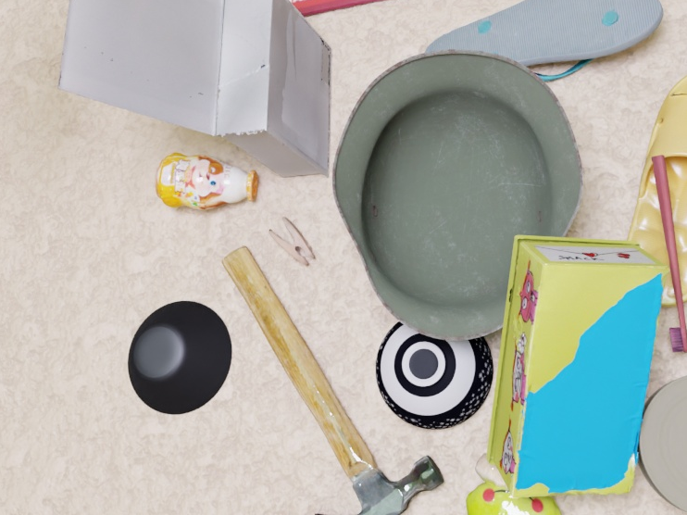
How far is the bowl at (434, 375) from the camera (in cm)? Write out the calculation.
Opposite edges: (376, 375), (493, 375)
Real size ≈ 11.7 cm
Size in pixels = 493 - 376 = 117 px
Focal length ≈ 850 px
Distance from the camera = focal length × real size / size in pixels = 850 × 11.7 / 117 = 85.0 cm
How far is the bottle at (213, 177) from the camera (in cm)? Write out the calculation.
Opposite edges: (155, 178), (257, 189)
Real size ≈ 11.6 cm
Size in pixels = √((257 - 155)² + (189 - 178)²) = 103 px
Distance from the camera = focal length × real size / size in pixels = 850 × 11.6 / 103 = 95.7 cm
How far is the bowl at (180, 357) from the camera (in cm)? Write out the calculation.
Opposite edges: (179, 301), (179, 414)
Real size ≈ 12.2 cm
Size in pixels = 414 - 301 = 113 px
Distance from the camera = focal length × real size / size in pixels = 850 × 12.2 / 113 = 91.8 cm
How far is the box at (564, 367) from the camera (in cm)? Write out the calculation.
Opposite edges: (585, 238), (554, 495)
Real size ≈ 22.9 cm
Size in pixels = √((585 - 554)² + (495 - 238)²) = 259 px
Distance from the camera = focal length × real size / size in pixels = 850 × 22.9 / 259 = 75.2 cm
